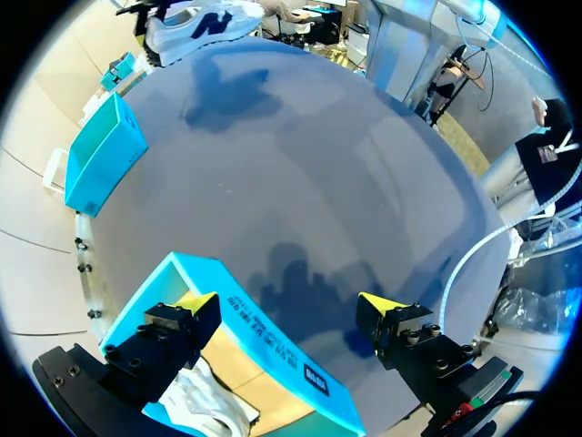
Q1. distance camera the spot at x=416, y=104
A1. ~27.5 inches.

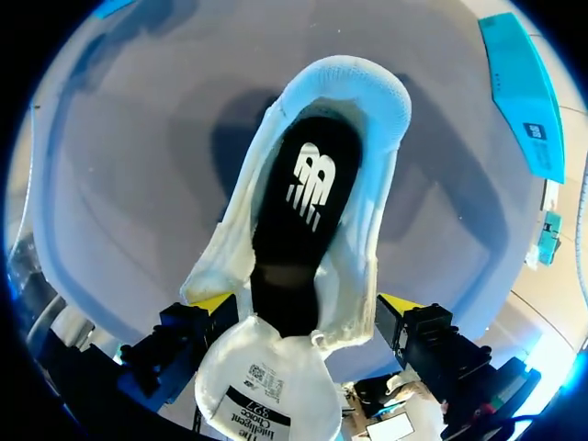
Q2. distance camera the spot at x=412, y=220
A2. ~8.0 inches.

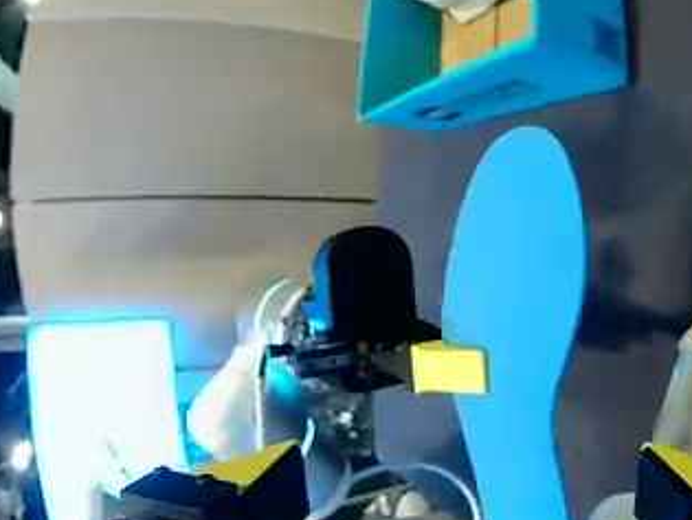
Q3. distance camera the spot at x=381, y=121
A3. ~26.0 inches.

